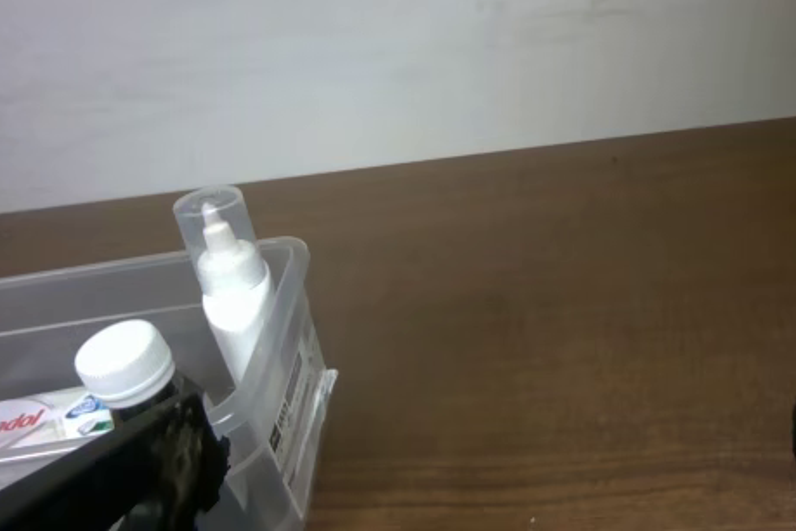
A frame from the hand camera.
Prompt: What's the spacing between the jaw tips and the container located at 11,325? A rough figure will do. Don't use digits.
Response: Thirty-five centimetres

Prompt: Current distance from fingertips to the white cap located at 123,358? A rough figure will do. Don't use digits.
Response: Eighteen centimetres

